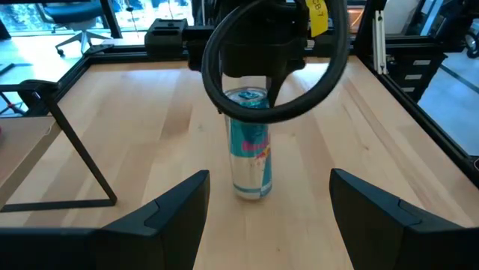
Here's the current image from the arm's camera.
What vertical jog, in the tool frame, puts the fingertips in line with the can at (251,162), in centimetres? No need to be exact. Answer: 7 centimeters down
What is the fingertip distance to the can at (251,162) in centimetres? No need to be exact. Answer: 17 centimeters
